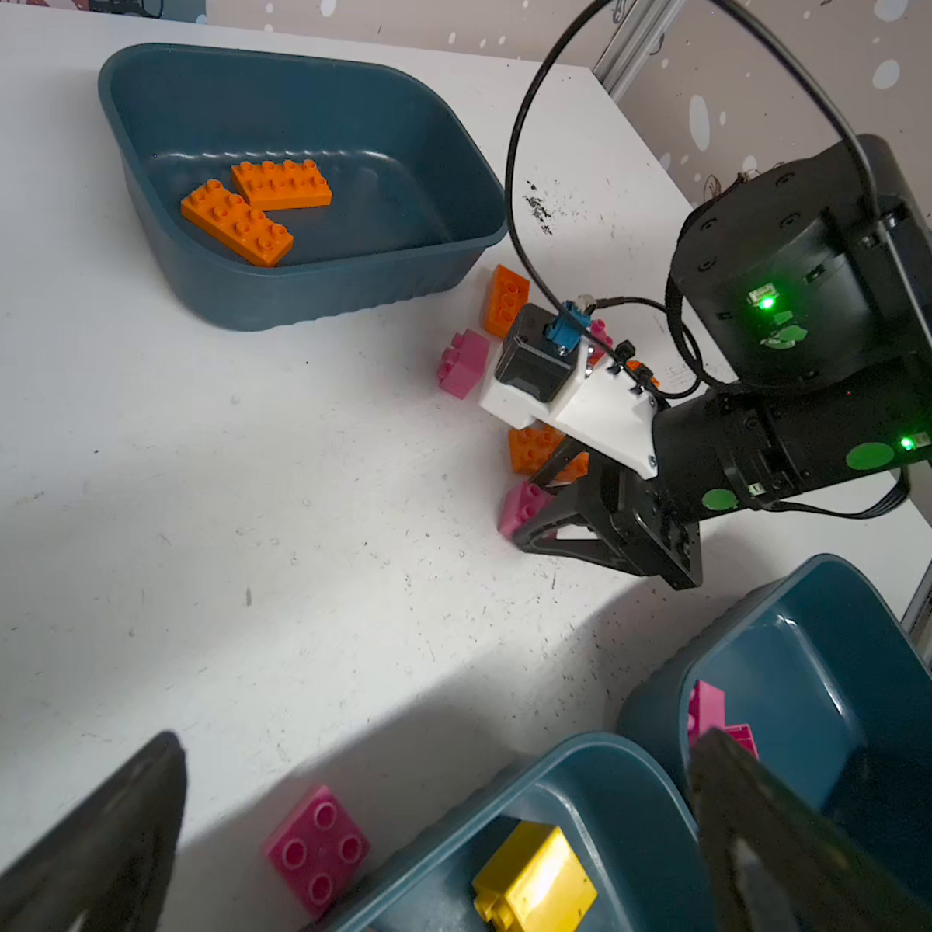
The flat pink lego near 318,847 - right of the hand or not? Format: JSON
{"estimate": false}
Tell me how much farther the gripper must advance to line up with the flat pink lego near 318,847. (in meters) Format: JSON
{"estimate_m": 0.06}
